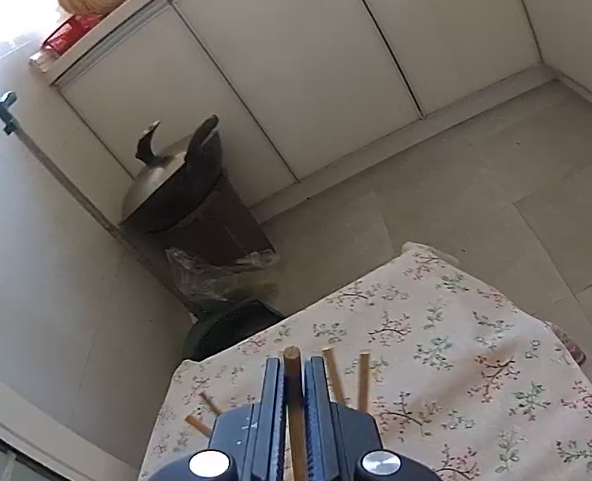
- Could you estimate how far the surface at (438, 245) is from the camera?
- 1003 millimeters
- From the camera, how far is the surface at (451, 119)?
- 1248 millimeters
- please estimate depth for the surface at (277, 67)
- 1128 millimeters
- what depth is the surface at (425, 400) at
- 455 millimeters
